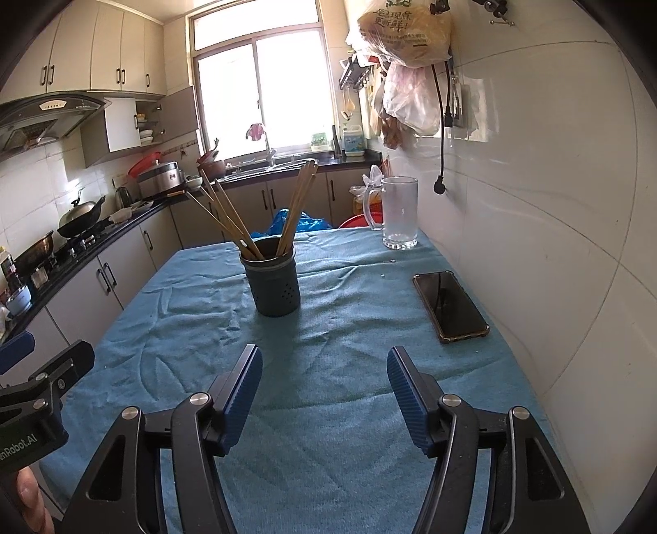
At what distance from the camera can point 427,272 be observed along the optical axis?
1.462 ft

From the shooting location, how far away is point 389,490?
16.2cm

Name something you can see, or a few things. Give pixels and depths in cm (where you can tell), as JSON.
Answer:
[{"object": "dark perforated utensil holder", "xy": [273, 284], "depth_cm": 35.7}, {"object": "blue-clothed table", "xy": [349, 329], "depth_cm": 35.1}, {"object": "black phone", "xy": [450, 306], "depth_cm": 34.9}, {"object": "glass mug", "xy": [399, 214]}]

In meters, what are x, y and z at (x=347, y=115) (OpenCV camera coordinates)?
(0.171, -1.228, 1.537)

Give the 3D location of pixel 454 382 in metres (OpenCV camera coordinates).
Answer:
(0.152, 0.114, 0.249)

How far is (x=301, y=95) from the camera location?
5.323ft

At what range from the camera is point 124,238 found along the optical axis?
1.026 m

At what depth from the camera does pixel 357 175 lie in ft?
4.647

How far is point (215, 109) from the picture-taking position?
1640 millimetres

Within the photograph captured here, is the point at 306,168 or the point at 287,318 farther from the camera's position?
the point at 287,318

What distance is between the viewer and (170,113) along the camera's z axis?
1499 millimetres

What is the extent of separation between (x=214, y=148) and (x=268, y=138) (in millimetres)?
435

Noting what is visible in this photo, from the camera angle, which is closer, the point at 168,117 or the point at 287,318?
the point at 287,318

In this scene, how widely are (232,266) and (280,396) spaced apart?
37.1 cm

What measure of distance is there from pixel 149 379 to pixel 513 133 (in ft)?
2.441

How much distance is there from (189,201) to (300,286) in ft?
4.693

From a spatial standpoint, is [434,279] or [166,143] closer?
[434,279]

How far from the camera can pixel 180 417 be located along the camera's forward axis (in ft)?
0.205
